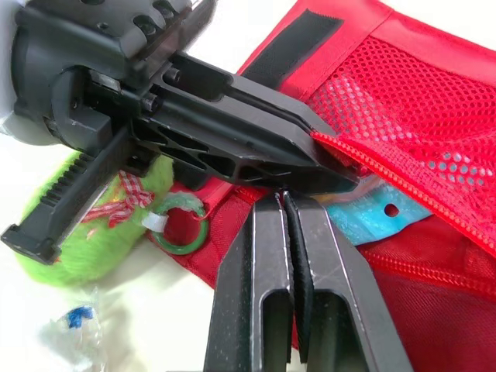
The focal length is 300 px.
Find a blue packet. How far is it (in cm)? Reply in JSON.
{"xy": [373, 207], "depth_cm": 11.2}
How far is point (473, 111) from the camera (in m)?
0.131
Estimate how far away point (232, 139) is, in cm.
9.3
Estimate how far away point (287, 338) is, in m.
0.061
